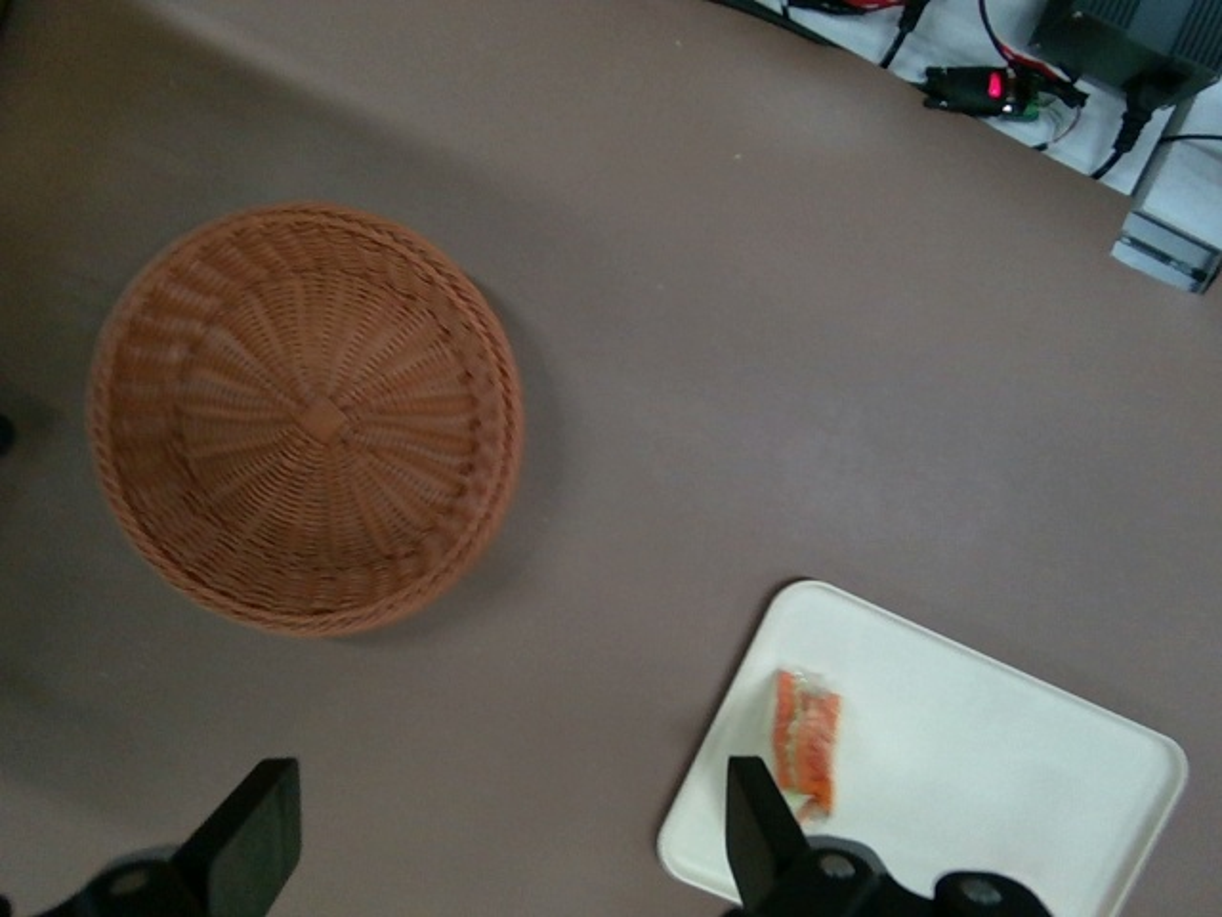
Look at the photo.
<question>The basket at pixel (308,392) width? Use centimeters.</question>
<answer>I'd put it at 29.3 cm.</answer>
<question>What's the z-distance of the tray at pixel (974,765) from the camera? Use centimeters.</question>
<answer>Close to 59.5 cm.</answer>
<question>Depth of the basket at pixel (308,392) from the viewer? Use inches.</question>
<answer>Maybe 21.0 in.</answer>
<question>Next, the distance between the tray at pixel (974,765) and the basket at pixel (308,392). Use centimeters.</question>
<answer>They're about 59.4 cm apart.</answer>
